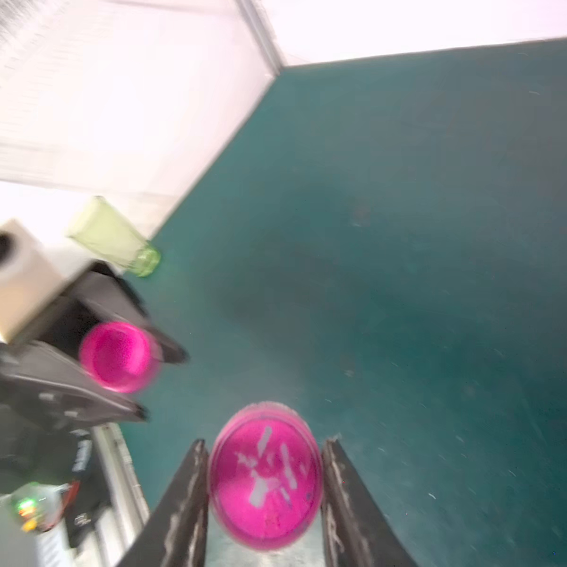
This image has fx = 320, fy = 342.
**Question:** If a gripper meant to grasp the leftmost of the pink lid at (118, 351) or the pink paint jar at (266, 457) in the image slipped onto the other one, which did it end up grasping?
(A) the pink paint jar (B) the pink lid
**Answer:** A

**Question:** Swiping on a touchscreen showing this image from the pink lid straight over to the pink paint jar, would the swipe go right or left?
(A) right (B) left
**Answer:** A

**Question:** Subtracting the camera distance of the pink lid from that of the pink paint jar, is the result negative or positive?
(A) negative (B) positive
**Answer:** A

